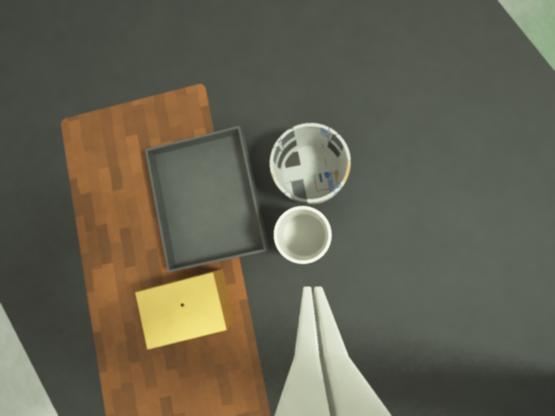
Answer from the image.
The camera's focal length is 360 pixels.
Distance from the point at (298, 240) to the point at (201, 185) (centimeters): 17.8
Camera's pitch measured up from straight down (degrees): 8
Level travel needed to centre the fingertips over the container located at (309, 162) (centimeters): 11.8
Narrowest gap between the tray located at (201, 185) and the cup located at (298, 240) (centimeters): 2.3
